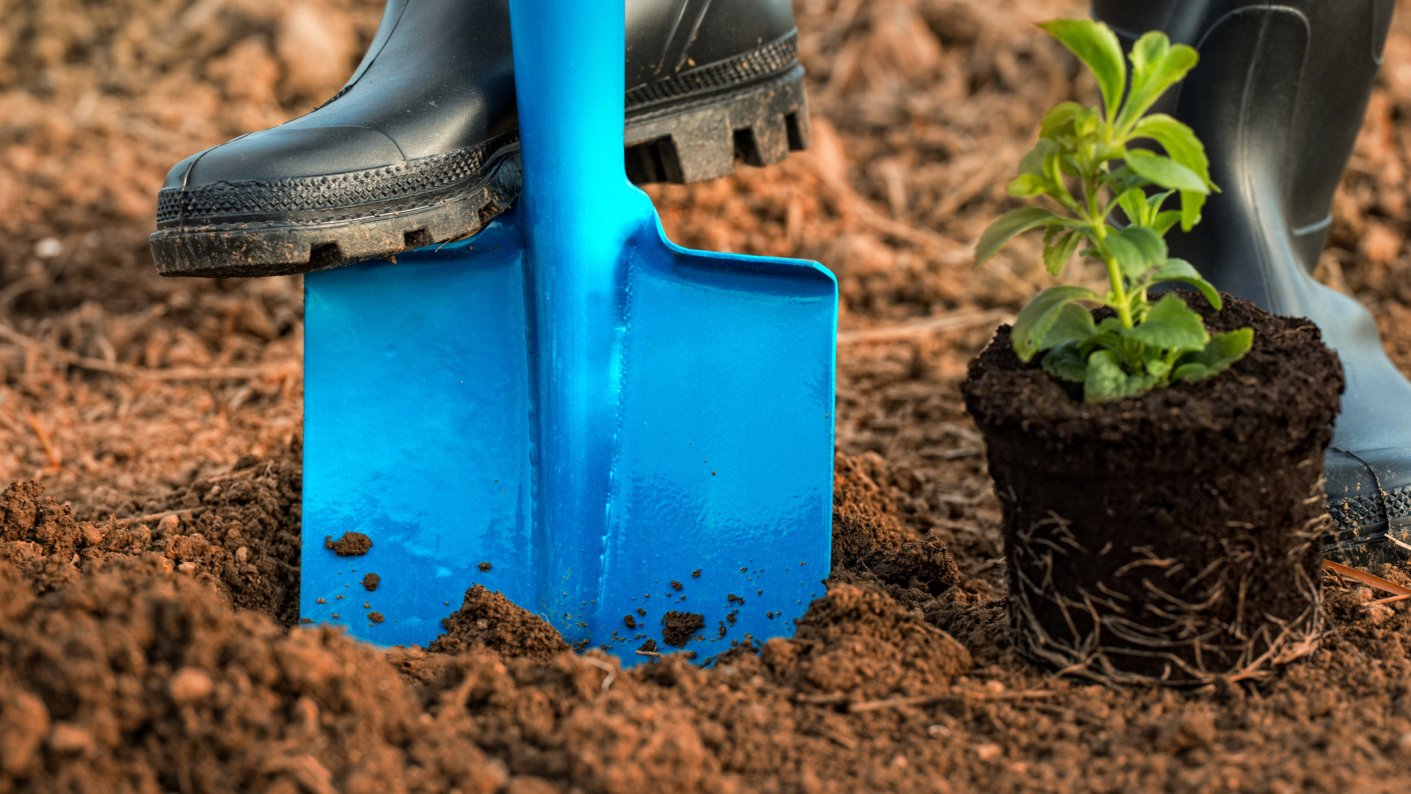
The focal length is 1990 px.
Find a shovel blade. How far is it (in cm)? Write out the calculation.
Position in the image: (497, 486)
Endpoints: (304, 446), (829, 451)
Apparent span = sqrt((829 - 304)**2 + (451 - 446)**2) = 525 px
True span ~ 20.9 cm
Depth = focal length * true span / apparent span = 1990 * 20.9 / 525 = 79.2 cm
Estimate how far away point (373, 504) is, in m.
0.805
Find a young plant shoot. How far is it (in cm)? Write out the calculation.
Position in the image: (1116, 226)
Endpoints: (1103, 22), (1122, 395)
Apparent span = sqrt((1122 - 1103)**2 + (395 - 22)**2) = 373 px
True span ~ 12.6 cm
Depth = focal length * true span / apparent span = 1990 * 12.6 / 373 = 67.2 cm
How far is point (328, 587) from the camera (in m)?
0.790
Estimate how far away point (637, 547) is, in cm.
78.6
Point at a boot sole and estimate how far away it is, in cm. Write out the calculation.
Position in the image: (495, 189)
Endpoints: (164, 273), (802, 115)
Apparent span = sqrt((802 - 164)**2 + (273 - 115)**2) = 657 px
True span ~ 26.7 cm
Depth = focal length * true span / apparent span = 1990 * 26.7 / 657 = 80.9 cm
